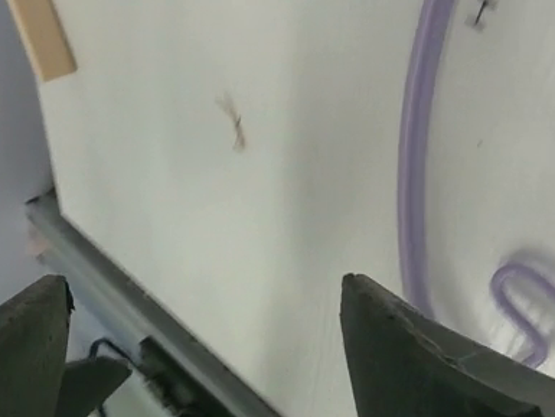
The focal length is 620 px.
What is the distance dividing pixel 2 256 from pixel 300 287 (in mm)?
430

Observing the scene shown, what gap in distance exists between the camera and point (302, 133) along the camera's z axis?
287 millimetres

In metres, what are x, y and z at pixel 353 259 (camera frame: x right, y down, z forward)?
(0.035, 0.024, 0.299)

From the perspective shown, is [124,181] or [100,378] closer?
[100,378]

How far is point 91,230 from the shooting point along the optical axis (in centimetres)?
52.4

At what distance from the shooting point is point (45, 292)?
0.405ft

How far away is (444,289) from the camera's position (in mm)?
266

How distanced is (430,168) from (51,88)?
0.33 meters

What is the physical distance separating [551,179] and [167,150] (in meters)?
0.23

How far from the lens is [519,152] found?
0.22 meters

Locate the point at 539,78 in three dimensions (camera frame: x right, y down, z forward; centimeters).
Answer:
(8.0, -4.0, 20.2)

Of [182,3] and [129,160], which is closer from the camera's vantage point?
[182,3]

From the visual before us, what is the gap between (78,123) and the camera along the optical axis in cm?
45.6

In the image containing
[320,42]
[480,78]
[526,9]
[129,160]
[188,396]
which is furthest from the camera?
[188,396]

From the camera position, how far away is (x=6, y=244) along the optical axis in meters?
0.64

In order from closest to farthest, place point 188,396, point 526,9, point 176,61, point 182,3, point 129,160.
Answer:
point 526,9 < point 182,3 < point 176,61 < point 129,160 < point 188,396

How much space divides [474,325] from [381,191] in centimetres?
6.6

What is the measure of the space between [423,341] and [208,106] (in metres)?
0.25

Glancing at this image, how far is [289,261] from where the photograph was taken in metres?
0.34

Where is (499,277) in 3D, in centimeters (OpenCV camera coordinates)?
(8.2, 2.6, 24.4)

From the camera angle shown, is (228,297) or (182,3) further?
(228,297)

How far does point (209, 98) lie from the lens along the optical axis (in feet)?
1.07

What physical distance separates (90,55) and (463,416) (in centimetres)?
37.2
